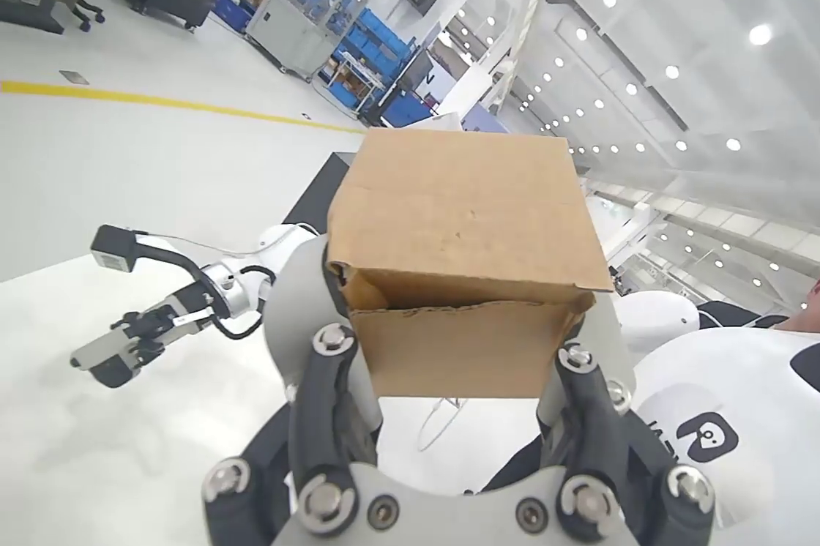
Question: Would you mind estimating how wide the box located at (466, 255) is? Answer in inches. A rough figure will do. Don't use digits.
Answer: Three inches.

Question: Quick one: depth of the box located at (466, 255)? Answer in inches. A rough figure will do. Don't use digits.
Answer: Four inches.

